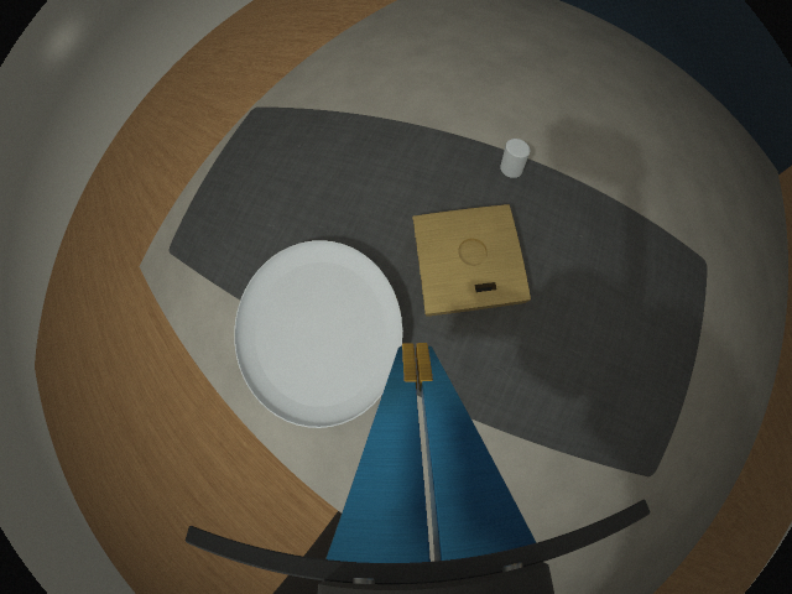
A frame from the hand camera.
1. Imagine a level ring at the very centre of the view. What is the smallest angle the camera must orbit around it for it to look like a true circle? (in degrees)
14
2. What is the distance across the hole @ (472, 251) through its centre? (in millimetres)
24
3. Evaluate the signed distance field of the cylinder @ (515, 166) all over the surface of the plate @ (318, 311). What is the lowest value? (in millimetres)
153
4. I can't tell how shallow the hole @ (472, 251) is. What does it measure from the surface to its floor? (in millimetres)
5
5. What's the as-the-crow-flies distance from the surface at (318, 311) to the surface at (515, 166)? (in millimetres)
222
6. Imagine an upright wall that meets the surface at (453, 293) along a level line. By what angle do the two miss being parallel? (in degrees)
90
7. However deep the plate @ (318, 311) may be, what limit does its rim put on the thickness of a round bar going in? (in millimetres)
161
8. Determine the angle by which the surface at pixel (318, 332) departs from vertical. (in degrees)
90
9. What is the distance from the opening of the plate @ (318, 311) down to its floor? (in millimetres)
14
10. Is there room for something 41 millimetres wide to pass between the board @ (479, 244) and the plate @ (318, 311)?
No
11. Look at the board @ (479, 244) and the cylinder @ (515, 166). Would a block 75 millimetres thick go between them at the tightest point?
No
